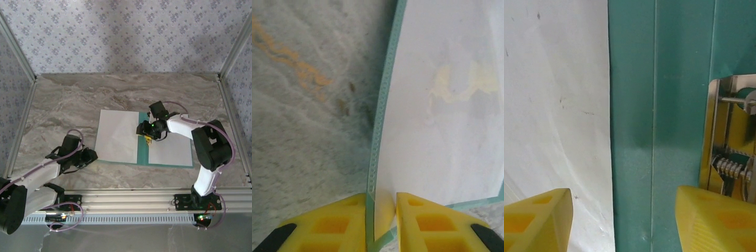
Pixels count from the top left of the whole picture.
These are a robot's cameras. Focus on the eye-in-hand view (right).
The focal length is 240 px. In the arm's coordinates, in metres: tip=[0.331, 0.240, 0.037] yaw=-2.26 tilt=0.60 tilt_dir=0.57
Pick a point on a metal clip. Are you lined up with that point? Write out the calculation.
Metal clip: pixel (744, 156)
Going straight down, the gripper lands at: (646, 175)
Error right in the picture ≈ 0.038 m
Error up in the picture ≈ 0.021 m
Picture right, in the arm's axes = (cos(yaw), sin(yaw)) = (cos(-2.26), sin(-2.26)) = (-0.636, -0.772)
Picture up, in the arm's axes = (-sin(yaw), cos(yaw)) = (0.772, -0.636)
Move = error right × picture right + error up × picture up = 0.038 × (-0.636, -0.772) + 0.021 × (0.772, -0.636) = (-0.008, -0.043) m
Target = tip + move = (0.331, 0.240) + (-0.008, -0.043) = (0.323, 0.197) m
Length of the move = √((-0.008)² + (-0.043)²) = 0.044 m
Lined up (within 0.02 m)? 0.044 ≥ 0.02, so no
